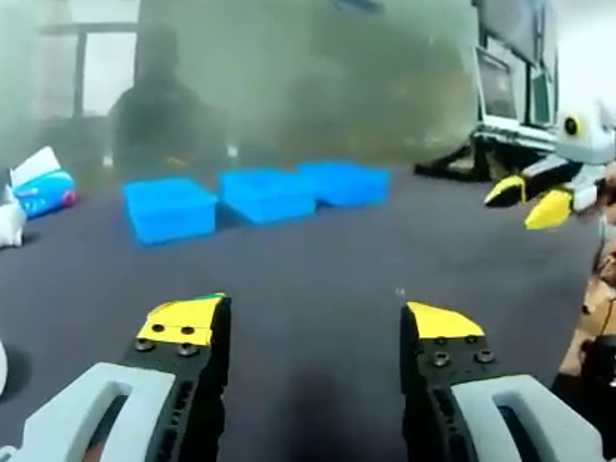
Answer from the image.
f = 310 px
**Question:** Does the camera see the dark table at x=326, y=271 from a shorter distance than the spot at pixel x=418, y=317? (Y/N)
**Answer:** N.

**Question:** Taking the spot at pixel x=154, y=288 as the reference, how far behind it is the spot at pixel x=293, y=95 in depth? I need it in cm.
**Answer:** The spot at pixel x=293, y=95 sits 41.5 cm further back.

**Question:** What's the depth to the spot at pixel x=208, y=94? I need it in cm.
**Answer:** Looks like 62.9 cm.

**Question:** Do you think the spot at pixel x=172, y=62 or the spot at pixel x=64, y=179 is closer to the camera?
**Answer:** The nearer one is the spot at pixel x=64, y=179.

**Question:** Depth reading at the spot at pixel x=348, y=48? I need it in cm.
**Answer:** Estimated at 78.1 cm.

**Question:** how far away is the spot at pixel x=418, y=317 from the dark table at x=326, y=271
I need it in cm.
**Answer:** ~29.0 cm

